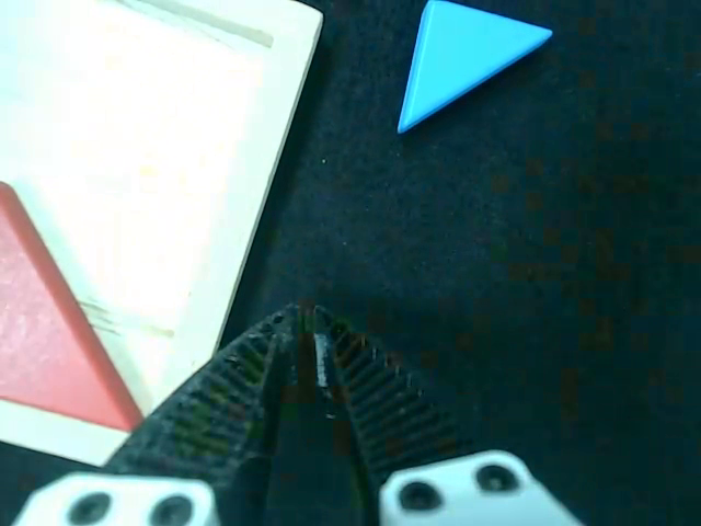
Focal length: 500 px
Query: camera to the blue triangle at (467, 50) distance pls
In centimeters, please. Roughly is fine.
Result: 13 centimeters
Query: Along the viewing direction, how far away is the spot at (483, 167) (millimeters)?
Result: 137 millimeters
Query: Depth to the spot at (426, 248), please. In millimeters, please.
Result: 136 millimeters
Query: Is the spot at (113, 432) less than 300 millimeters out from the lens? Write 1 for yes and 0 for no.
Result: 1
